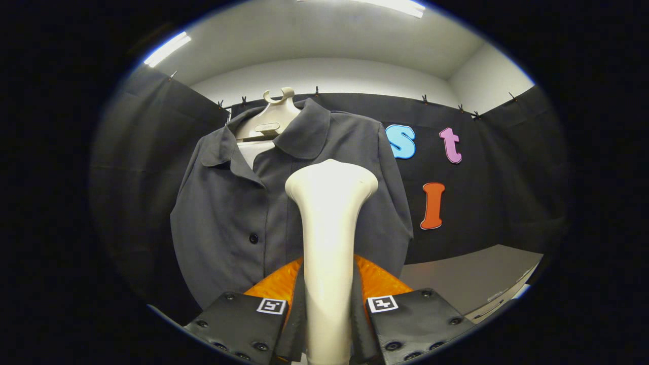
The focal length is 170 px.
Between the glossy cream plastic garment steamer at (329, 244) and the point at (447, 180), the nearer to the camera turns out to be the glossy cream plastic garment steamer at (329, 244).
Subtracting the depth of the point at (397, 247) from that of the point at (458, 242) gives 62.4 cm.
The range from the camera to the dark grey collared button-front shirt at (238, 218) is 22.1 cm.
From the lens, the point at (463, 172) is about 85.8 cm away.
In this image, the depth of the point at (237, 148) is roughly 24.6 cm.
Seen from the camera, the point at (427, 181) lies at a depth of 88.4 cm.
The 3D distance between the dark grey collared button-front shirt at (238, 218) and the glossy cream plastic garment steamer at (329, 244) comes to 17.5 cm.
